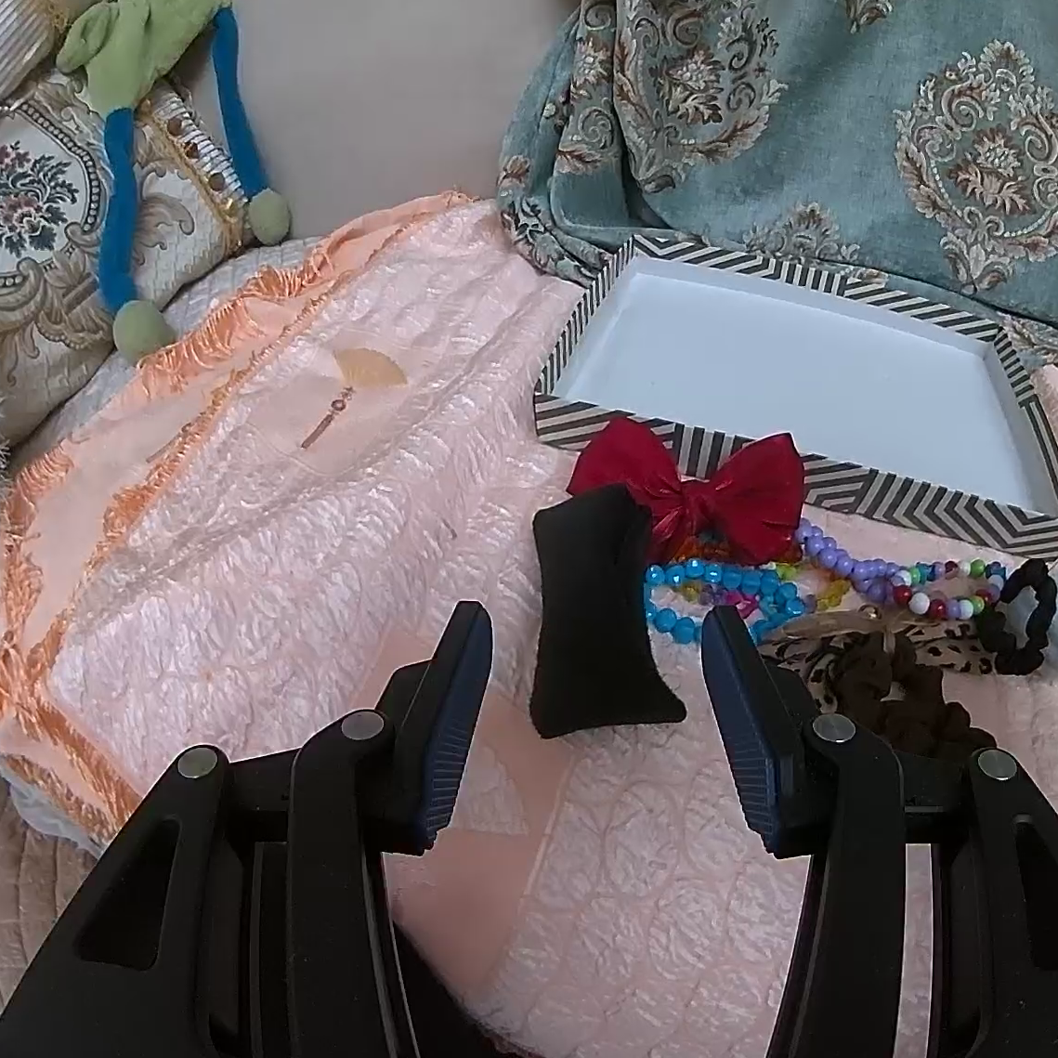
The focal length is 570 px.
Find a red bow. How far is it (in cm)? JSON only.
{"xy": [685, 486], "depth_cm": 26.4}
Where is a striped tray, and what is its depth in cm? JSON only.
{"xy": [927, 497], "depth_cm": 26.4}
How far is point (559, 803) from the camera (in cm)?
18.9
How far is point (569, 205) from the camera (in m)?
0.481
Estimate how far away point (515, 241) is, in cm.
48.5
